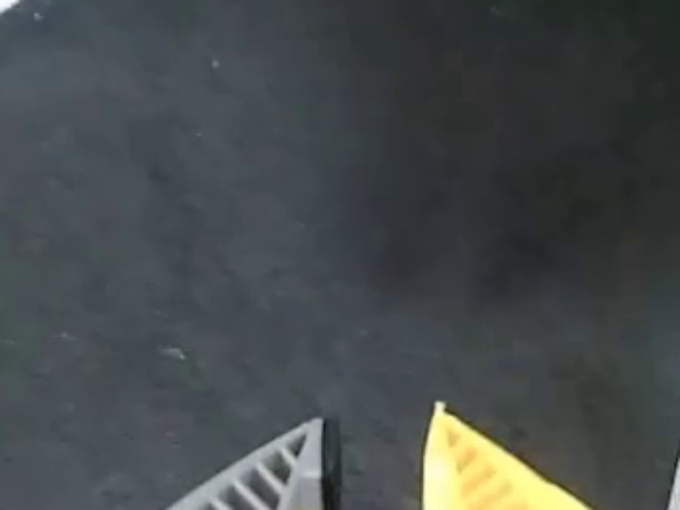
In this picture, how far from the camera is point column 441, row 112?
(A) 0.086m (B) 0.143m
B
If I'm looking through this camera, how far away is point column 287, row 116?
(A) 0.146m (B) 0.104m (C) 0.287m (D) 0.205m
A
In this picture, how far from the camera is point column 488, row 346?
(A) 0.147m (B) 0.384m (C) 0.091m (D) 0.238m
A
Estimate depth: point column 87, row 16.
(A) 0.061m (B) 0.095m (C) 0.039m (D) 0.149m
D
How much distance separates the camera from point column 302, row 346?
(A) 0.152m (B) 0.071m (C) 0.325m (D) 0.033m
A
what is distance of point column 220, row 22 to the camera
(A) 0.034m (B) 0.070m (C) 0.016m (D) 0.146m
D
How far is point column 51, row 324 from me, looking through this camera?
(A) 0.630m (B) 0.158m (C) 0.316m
B
